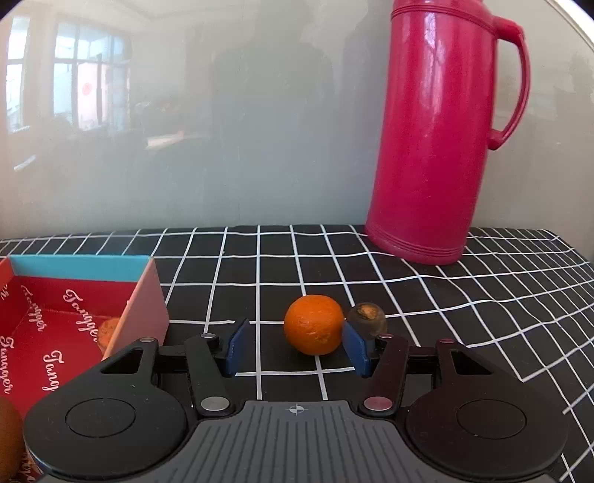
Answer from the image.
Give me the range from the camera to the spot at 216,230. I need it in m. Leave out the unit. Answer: 0.325
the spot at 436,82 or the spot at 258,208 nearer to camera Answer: spot at 436,82
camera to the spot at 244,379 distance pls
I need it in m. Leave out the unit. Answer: 0.158
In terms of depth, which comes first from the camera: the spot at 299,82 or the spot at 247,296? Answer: spot at 247,296
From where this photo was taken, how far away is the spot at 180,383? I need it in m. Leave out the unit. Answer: 0.146
